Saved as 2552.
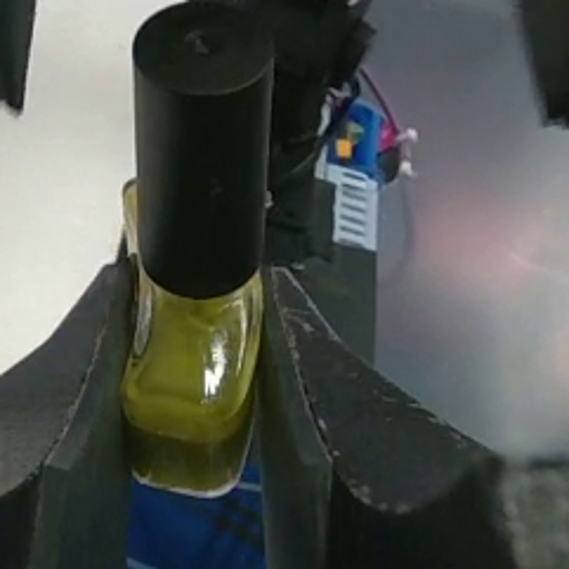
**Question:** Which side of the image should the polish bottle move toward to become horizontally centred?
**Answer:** Right

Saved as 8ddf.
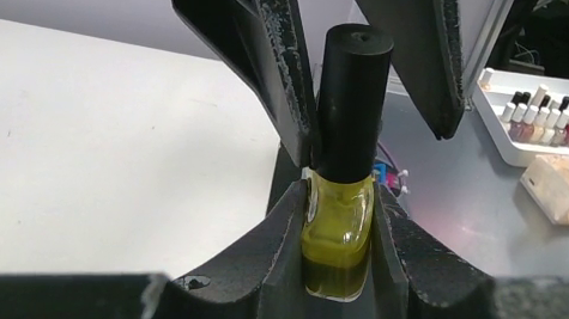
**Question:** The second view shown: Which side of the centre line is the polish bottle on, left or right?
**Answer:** Right

